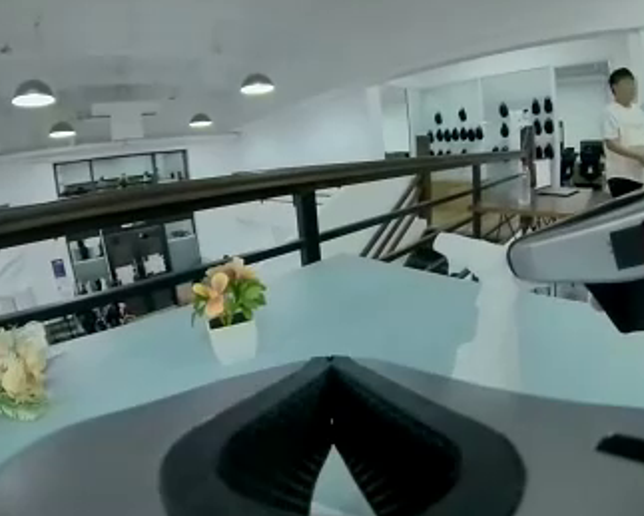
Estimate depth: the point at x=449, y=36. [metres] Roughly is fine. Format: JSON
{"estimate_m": 2.6}
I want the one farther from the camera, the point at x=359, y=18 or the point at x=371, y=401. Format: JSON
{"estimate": "point at x=359, y=18"}
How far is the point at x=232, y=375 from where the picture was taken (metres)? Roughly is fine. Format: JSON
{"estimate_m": 0.4}
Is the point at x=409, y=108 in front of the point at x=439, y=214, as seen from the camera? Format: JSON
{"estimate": false}
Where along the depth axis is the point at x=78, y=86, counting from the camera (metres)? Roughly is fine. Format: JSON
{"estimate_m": 3.8}
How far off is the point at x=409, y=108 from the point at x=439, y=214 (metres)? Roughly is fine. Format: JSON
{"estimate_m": 2.1}
